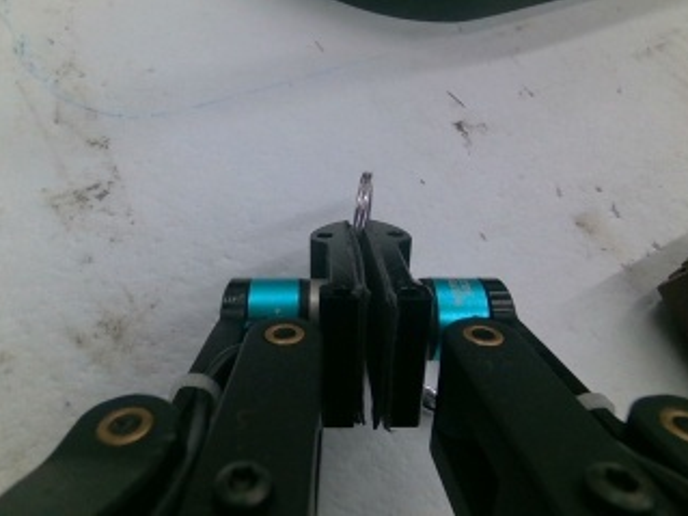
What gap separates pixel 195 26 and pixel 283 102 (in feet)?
0.14

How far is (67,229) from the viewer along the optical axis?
0.351ft

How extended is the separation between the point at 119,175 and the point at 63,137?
0.064ft

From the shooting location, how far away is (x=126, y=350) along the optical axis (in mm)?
98

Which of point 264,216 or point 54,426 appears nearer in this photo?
point 54,426

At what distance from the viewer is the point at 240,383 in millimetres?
62

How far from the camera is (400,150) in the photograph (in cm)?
14.8

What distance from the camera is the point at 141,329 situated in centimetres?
10.1

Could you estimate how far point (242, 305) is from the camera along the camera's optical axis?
8.2 cm

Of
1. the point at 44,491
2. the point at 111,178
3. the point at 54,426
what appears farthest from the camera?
the point at 111,178

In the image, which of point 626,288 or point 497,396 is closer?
point 497,396

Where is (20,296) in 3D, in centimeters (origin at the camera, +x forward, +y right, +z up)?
(9.7, -7.1, -0.9)

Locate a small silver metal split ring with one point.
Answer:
(365, 204)

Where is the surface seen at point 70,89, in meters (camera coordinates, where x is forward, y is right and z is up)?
(0.127, -0.078, 0.048)

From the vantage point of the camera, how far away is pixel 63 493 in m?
0.05

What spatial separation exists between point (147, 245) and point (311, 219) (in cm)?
4.3

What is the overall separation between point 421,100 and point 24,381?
5.57 inches

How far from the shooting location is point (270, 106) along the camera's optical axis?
5.65 inches
